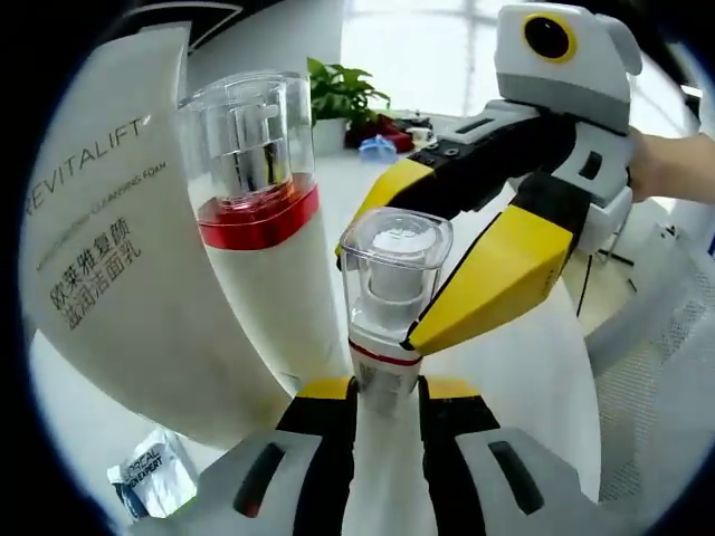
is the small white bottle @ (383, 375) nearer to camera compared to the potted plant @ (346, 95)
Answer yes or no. yes
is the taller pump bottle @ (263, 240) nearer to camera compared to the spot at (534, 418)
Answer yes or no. yes
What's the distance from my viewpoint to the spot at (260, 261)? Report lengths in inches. The spot at (260, 261) sits about 2.4 in away.
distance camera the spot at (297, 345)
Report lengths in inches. Looks like 3.6 in.
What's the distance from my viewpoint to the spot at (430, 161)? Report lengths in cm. It's about 8.0 cm away.
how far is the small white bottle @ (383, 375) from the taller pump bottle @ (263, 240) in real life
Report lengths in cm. roughly 6.5 cm
